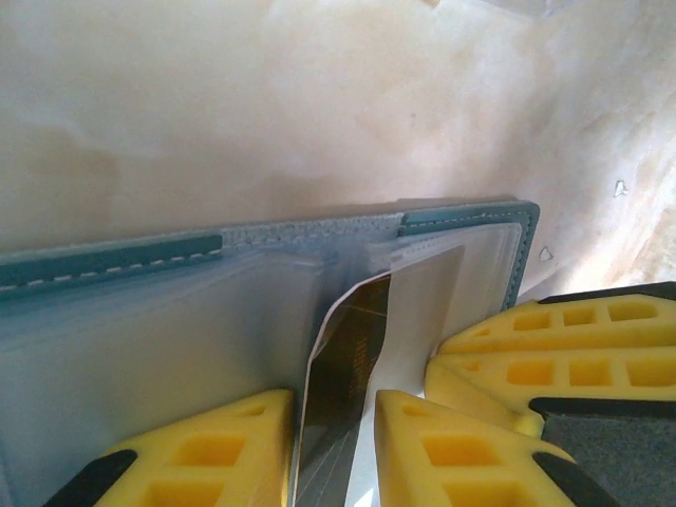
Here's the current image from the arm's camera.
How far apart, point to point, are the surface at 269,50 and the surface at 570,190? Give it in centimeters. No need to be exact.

12 centimeters

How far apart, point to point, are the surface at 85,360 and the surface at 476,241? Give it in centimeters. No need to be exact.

10 centimeters

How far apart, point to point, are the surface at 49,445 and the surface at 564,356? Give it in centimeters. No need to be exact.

10 centimeters

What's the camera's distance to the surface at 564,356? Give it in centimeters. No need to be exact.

10 centimeters

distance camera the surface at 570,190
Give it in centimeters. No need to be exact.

14 centimeters

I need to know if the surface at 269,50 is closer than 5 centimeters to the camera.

No

